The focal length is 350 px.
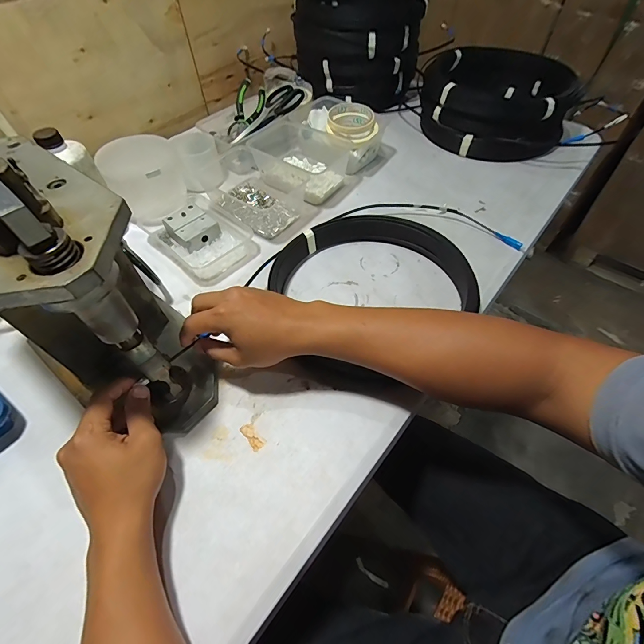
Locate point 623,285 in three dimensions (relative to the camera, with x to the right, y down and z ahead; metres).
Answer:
(1.206, -0.146, 1.387)

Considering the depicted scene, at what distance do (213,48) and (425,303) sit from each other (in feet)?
2.827

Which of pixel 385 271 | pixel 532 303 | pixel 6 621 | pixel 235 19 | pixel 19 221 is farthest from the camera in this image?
pixel 532 303

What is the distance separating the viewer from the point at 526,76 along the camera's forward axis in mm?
739

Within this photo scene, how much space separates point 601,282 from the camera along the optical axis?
1421 millimetres

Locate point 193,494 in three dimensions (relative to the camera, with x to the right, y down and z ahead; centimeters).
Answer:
(-12.9, 17.3, 34.7)

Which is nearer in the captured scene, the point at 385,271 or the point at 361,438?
the point at 361,438

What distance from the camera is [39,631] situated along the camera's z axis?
29.1 cm

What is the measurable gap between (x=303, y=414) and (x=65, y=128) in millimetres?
789

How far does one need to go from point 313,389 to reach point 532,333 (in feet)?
0.775

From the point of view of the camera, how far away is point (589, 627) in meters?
0.297

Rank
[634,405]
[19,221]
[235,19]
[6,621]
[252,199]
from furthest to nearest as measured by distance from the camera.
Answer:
[235,19], [252,199], [6,621], [634,405], [19,221]

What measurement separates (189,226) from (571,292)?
4.822 ft

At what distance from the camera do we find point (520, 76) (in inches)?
29.54

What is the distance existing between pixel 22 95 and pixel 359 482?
34.78 inches

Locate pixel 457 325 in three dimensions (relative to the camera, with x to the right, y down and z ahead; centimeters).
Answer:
(13.2, 0.4, 33.8)

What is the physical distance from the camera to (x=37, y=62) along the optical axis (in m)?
0.640

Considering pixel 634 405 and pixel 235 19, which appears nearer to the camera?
pixel 634 405

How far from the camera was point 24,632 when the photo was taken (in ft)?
0.954

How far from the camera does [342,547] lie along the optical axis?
0.907 meters

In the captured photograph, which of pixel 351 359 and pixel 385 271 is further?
pixel 385 271

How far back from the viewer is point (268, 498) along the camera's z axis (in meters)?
0.342

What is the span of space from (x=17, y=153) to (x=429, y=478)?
0.601 m
